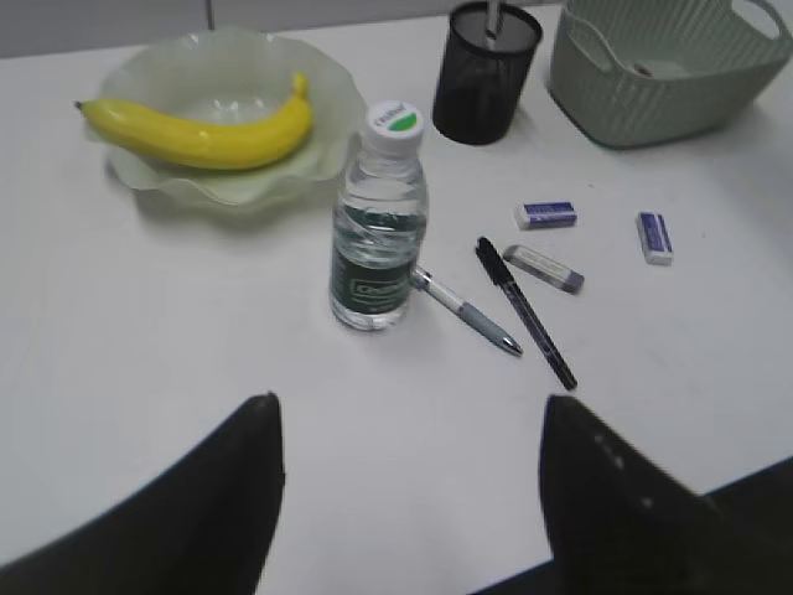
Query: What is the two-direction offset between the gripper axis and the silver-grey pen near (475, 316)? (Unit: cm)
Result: 5.3 centimetres to the right, 11.5 centimetres down.
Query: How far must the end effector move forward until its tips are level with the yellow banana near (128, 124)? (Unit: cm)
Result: 36.7 centimetres.
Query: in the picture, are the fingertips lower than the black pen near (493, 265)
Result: Yes.
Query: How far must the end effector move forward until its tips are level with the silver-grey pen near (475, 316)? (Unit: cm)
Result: 30.2 centimetres.
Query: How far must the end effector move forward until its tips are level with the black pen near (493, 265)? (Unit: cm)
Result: 34.6 centimetres.
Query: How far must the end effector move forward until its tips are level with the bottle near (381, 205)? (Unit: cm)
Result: 23.0 centimetres.
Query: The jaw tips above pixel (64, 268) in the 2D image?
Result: No.
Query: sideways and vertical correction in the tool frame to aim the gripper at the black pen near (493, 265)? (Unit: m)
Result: 0.071 metres to the right, 0.091 metres down.
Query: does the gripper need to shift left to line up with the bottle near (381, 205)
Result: Yes.
